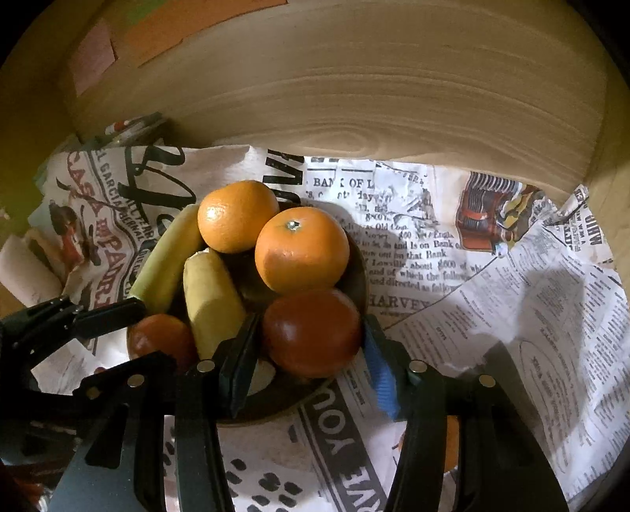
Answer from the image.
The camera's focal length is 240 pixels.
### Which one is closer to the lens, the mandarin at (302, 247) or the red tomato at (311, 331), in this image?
red tomato

